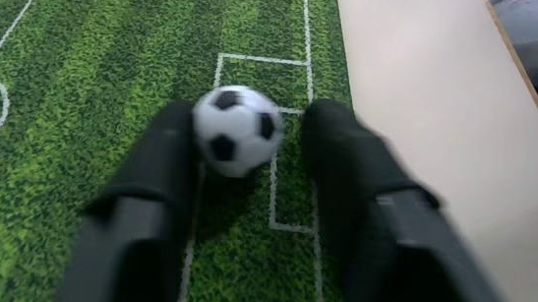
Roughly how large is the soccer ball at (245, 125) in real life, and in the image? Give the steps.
True size ≈ 1.9 cm
Edge pixels: (199, 147), (277, 110)
Apparent size = √((277 - 199)² + (147 - 110)²) = 86 px
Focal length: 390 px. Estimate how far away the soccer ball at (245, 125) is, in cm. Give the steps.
Distance from the camera = focal length · true size / apparent size = 390 · 1.9 / 86 = 8.6 cm
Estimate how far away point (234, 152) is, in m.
0.082
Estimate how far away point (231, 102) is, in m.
0.084
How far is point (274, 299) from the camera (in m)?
0.074
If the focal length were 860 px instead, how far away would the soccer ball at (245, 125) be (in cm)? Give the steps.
Distance from the camera = focal length · true size / apparent size = 860 · 1.9 / 86 = 19.0 cm
